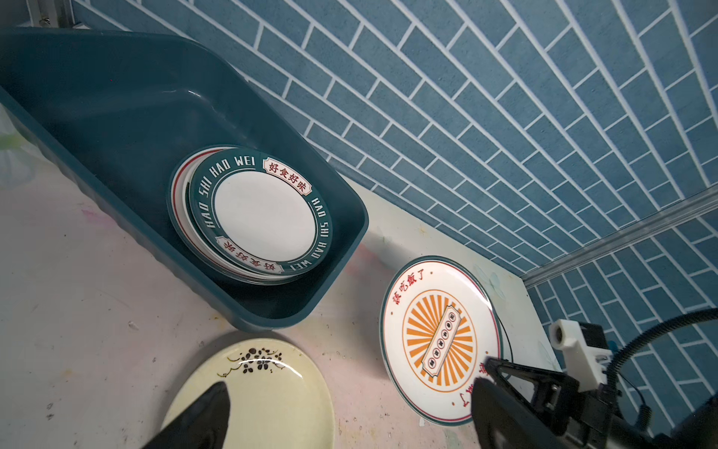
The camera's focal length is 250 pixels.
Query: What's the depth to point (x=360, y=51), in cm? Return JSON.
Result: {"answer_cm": 39.4}
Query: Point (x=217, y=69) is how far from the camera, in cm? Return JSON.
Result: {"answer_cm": 36.6}
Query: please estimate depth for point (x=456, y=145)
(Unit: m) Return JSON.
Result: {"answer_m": 0.508}
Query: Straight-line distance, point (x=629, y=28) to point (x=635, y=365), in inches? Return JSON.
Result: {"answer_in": 26.4}
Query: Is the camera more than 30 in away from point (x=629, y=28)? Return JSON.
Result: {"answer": false}
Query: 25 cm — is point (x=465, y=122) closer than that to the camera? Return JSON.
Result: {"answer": false}
